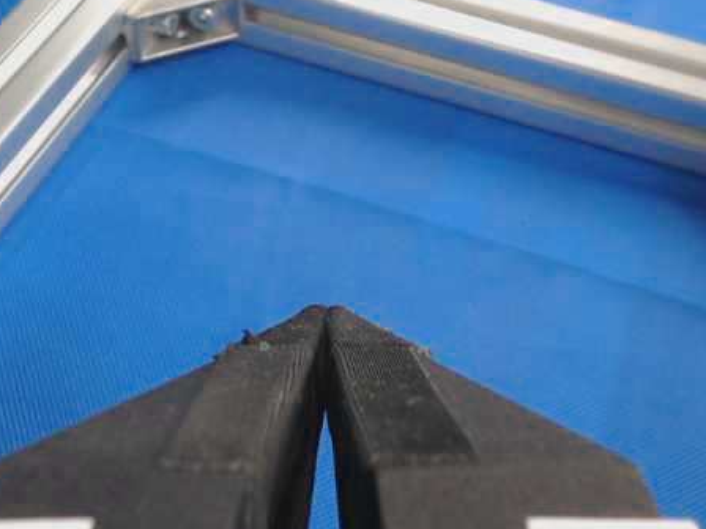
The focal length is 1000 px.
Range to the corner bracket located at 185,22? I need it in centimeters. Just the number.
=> 32.5
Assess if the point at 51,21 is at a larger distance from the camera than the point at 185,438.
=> Yes
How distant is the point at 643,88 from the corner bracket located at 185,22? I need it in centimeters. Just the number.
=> 14.5
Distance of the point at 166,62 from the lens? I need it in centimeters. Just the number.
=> 33.8
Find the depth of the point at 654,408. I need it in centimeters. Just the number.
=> 27.0
